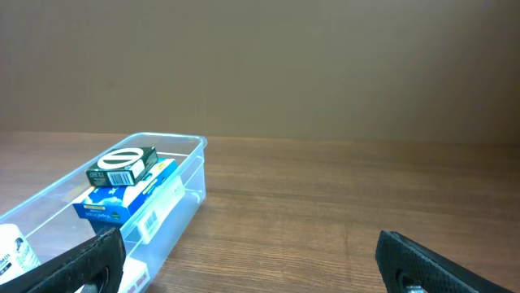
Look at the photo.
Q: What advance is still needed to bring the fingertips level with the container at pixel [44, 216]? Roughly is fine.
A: 15 cm along the approach axis.
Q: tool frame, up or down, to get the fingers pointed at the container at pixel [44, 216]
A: It's down in the gripper's frame.
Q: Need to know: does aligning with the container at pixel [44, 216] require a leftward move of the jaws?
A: Yes.
